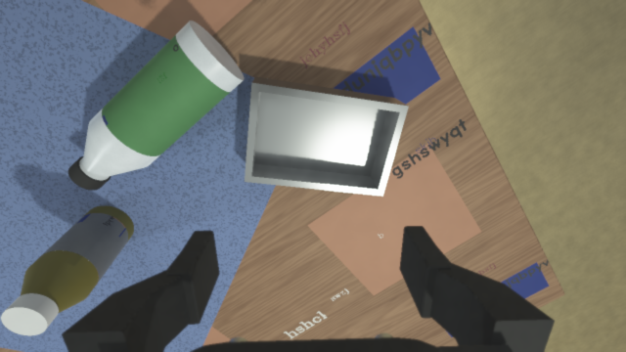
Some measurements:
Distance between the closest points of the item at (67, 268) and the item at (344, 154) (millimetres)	145
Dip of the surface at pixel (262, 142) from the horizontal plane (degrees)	0
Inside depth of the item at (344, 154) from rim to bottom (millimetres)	31
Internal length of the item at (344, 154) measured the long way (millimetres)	126
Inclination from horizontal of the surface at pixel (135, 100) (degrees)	28
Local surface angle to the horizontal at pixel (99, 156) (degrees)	25
